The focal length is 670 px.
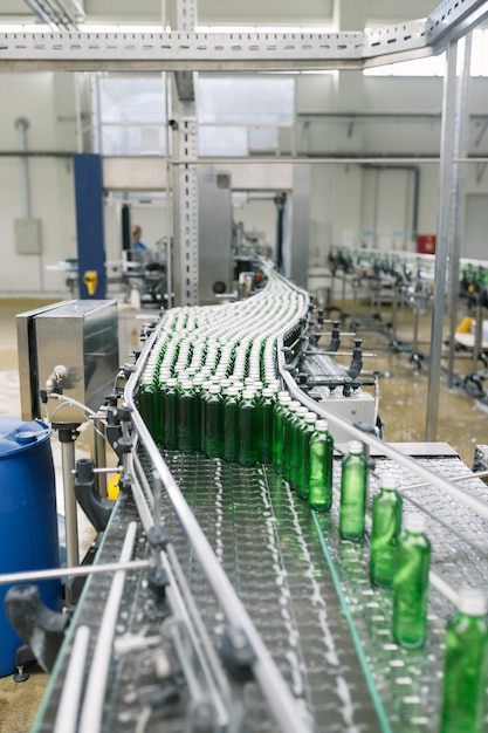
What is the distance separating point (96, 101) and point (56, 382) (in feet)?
11.8

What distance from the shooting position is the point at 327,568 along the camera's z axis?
4.17 ft

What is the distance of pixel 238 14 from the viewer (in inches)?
459

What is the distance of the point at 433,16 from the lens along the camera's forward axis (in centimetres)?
245

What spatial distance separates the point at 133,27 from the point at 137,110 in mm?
6332

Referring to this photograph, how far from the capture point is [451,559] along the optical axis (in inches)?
55.2

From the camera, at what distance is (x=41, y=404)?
2.67 metres

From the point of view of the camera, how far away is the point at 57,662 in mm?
927

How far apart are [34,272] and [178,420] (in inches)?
487

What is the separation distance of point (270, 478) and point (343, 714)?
82 cm

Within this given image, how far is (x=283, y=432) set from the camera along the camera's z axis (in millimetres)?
1655

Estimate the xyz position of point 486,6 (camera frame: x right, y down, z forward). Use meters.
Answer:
(0.81, -1.21, 2.24)

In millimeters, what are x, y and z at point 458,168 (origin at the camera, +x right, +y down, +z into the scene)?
(1906, -1766, 5938)

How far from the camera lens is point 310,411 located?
5.23ft

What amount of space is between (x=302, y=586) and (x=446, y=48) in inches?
89.1

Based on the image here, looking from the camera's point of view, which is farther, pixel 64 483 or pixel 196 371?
pixel 64 483

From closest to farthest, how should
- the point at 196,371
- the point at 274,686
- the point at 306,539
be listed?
the point at 274,686 → the point at 306,539 → the point at 196,371

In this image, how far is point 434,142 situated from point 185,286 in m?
10.7

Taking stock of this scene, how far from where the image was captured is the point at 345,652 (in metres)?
1.03

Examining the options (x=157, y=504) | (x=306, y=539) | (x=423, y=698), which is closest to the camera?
(x=423, y=698)

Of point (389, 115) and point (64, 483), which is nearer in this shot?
point (64, 483)

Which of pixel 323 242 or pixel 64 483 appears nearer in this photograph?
pixel 64 483

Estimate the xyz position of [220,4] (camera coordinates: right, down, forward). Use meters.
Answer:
(-0.40, -6.26, 11.53)
